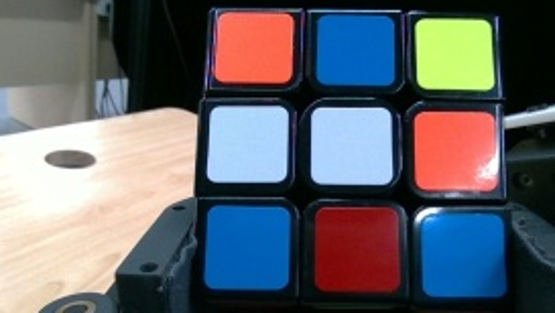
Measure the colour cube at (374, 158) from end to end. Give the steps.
True size ≈ 6.1 cm
Edge pixels: (198, 156), (503, 161)
Size in the image = √((503 − 198)² + (161 − 156)²) = 305 px
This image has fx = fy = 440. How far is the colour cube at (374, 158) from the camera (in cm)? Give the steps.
Distance = focal length × true size ÷ size in the image = 440 × 6.1 ÷ 305 = 8.8 cm
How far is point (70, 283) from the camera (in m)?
0.302
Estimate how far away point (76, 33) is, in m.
1.655
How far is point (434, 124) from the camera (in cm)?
8.8
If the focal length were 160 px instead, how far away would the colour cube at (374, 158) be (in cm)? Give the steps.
Distance = focal length × true size ÷ size in the image = 160 × 6.1 ÷ 305 = 3.2 cm
